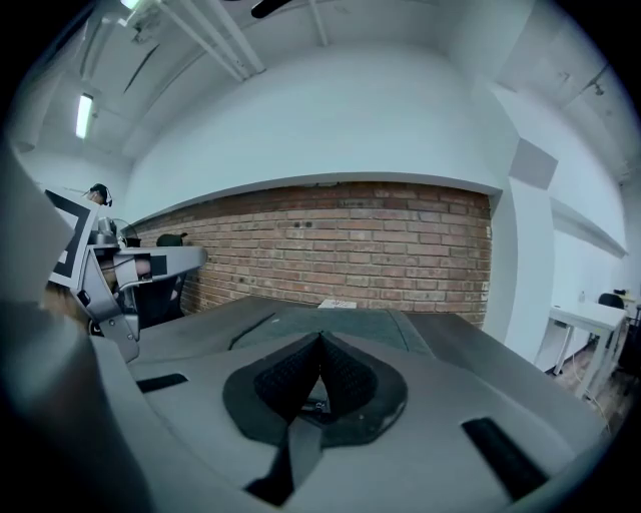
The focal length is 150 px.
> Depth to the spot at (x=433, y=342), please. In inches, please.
The camera is 15.9 inches from the spot at (x=433, y=342).
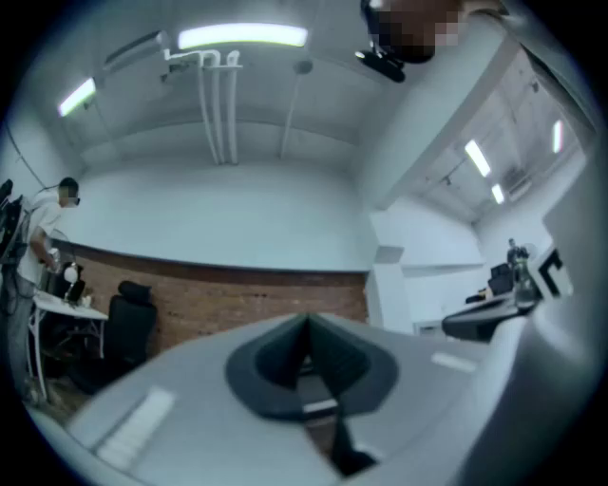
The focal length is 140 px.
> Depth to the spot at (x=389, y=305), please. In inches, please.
The camera is 48.6 inches from the spot at (x=389, y=305).
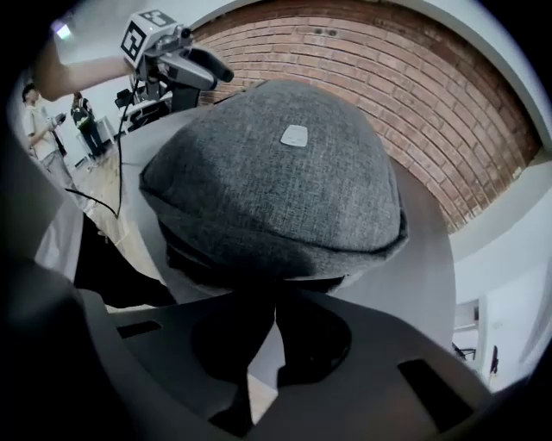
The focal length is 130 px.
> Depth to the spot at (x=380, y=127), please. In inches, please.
The camera is 16.1 inches from the spot at (x=380, y=127).
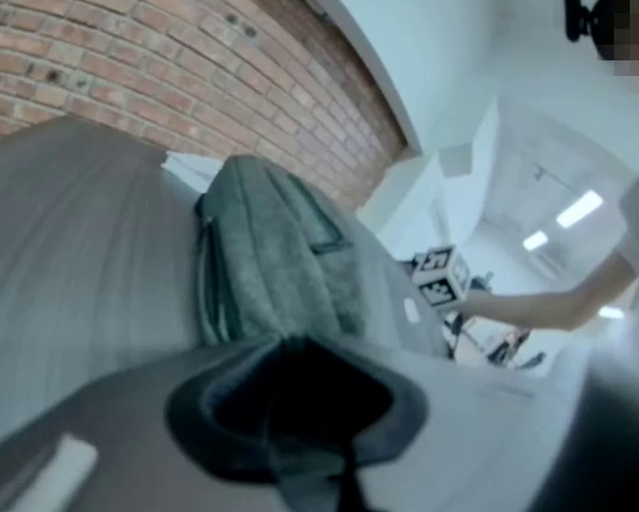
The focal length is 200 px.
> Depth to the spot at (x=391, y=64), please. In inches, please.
The camera is 21.3 inches from the spot at (x=391, y=64).
